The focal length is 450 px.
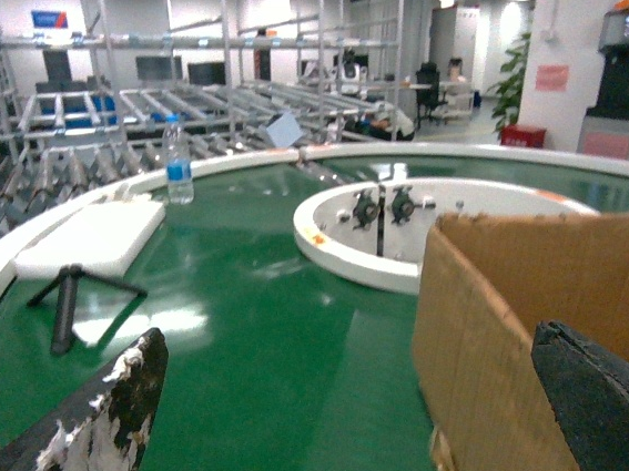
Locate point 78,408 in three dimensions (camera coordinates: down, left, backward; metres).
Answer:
(0.028, 0.038, -0.071)

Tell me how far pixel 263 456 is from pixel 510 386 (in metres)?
0.254

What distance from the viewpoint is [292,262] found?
0.815 m

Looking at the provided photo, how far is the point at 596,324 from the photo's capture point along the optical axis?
486mm

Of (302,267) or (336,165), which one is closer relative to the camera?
(302,267)

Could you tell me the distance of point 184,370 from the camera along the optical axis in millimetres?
538

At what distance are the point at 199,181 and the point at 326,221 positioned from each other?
492 mm

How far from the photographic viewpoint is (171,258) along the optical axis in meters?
0.834

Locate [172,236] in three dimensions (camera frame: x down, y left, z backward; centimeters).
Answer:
(0.2, 29.4, -93.2)

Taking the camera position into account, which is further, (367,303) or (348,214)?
(348,214)

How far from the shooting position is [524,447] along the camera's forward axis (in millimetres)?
259

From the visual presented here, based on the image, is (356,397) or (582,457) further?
(356,397)

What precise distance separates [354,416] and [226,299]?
30.5 cm

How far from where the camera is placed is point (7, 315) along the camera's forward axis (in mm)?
659

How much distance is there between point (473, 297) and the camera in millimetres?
322

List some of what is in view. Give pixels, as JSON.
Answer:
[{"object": "shelf", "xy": [174, 103]}]

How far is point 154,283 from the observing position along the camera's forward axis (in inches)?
29.34

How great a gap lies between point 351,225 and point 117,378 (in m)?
1.031
